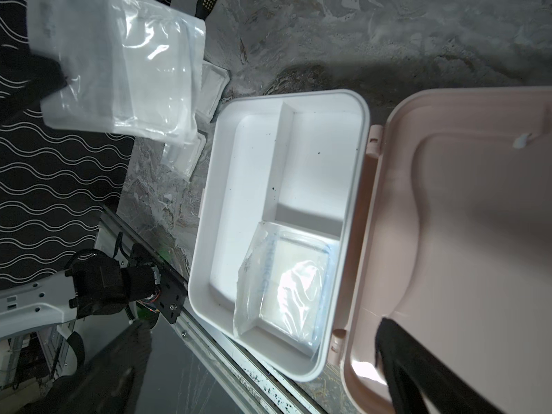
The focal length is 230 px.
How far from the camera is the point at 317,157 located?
21.5 cm

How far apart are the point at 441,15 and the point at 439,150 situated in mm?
198

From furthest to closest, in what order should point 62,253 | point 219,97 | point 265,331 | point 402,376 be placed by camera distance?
point 62,253 → point 219,97 → point 265,331 → point 402,376

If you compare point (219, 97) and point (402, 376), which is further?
point (219, 97)

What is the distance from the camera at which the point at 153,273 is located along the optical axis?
18.29 inches

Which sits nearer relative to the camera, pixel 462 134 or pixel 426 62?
pixel 462 134

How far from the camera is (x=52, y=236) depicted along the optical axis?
0.574m

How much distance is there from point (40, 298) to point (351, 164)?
0.457 metres

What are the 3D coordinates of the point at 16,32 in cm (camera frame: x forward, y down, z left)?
(41.2, -30.9, 49.3)

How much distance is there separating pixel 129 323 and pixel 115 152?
1.348ft

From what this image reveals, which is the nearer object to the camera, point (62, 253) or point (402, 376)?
point (402, 376)

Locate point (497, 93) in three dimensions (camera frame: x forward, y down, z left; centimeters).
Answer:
(15.5, -6.9, -14.4)

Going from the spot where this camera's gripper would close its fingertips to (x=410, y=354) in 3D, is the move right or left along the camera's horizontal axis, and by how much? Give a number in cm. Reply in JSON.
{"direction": "right", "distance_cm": 4.7}

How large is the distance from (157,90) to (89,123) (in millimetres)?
56

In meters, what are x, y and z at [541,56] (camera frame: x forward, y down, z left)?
(0.225, -0.131, -0.249)

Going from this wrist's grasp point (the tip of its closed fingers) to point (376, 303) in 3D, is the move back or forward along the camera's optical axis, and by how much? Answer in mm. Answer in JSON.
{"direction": "forward", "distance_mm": 90}

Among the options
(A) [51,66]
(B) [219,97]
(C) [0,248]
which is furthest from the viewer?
(C) [0,248]

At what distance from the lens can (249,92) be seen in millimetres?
392

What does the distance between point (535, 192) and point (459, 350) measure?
0.109 m

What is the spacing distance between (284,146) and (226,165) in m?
0.078

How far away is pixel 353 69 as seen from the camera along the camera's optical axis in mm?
309

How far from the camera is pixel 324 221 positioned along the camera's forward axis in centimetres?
20.8

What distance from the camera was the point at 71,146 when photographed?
536mm

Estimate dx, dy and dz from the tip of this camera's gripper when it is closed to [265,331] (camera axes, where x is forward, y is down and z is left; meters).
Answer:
(0.131, 0.064, 0.008)

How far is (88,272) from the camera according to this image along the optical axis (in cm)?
37.9

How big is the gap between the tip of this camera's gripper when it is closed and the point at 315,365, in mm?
110

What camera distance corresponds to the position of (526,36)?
0.231 meters
